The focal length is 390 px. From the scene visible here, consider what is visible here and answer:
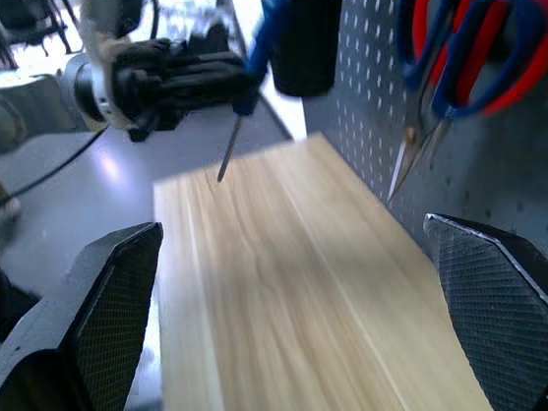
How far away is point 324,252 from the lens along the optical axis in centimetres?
43.6

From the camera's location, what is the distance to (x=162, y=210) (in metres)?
0.546

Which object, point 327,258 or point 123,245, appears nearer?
point 123,245

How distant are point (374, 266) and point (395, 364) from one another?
0.110m

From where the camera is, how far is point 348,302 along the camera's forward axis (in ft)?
1.241

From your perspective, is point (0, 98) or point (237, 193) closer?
point (0, 98)

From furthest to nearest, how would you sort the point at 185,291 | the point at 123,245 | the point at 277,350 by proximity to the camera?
the point at 185,291
the point at 277,350
the point at 123,245

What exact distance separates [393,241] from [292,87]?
0.200m

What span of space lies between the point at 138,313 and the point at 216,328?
31.0 cm

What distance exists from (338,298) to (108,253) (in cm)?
33.3

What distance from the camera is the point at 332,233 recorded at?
18.04 inches

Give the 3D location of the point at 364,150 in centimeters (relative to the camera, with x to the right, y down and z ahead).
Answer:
(11.5, -7.0, 50.1)

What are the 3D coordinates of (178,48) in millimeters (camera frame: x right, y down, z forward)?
(-72, -119, 290)

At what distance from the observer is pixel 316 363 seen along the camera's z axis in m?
0.334

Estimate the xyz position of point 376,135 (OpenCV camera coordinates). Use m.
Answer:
(0.118, -0.082, 0.457)

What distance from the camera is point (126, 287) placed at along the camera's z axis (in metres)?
0.075

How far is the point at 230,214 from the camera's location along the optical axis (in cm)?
51.5

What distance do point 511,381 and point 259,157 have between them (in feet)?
1.858

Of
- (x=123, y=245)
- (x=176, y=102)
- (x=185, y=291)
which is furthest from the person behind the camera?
(x=185, y=291)

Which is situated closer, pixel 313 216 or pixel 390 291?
pixel 390 291

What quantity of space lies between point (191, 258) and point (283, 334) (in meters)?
0.157

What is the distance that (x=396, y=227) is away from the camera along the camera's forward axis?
0.447 metres

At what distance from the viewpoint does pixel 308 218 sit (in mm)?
486
